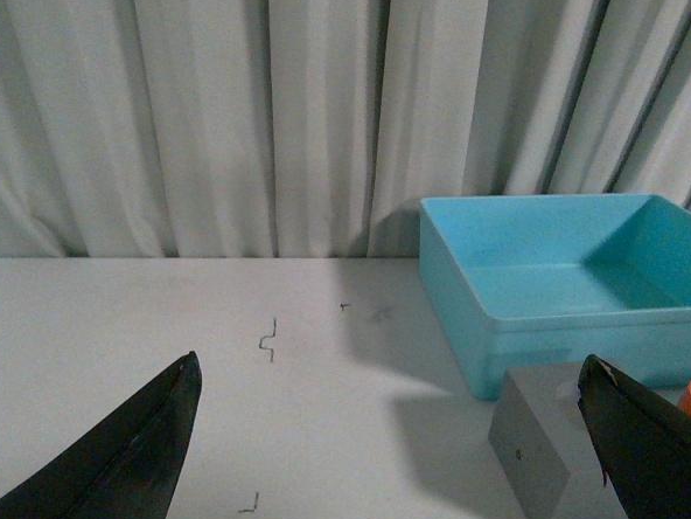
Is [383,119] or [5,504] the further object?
[383,119]

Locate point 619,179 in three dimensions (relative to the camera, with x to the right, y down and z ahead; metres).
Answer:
(0.357, -0.105, 0.610)

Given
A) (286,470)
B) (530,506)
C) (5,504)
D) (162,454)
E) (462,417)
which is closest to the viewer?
(5,504)

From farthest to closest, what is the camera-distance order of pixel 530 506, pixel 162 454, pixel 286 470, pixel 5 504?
pixel 286 470, pixel 530 506, pixel 162 454, pixel 5 504

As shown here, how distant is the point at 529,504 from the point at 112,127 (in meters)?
0.55

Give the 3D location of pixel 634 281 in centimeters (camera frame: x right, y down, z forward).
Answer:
(37.9, 2.8, 61.3)

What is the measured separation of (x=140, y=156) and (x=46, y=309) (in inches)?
8.29

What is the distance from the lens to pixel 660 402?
0.08 metres

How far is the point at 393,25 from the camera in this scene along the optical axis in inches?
18.71

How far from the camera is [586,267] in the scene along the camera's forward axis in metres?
0.64

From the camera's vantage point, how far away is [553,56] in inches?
19.83

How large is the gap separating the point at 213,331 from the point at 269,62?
0.981 feet

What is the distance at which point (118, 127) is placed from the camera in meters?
0.53

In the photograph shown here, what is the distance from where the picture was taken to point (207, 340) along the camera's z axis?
0.50 m

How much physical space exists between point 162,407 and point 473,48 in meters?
0.51

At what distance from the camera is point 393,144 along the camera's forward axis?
541mm

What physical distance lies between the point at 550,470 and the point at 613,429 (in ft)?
0.82

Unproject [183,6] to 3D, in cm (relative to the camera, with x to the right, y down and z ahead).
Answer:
(-15.9, -24.9, 45.4)

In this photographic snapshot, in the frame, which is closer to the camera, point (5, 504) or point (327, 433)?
point (5, 504)

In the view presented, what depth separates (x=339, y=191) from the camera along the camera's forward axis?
1.907 feet

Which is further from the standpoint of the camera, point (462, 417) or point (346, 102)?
point (346, 102)

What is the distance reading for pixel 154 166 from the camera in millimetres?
564

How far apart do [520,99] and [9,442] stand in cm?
61.2
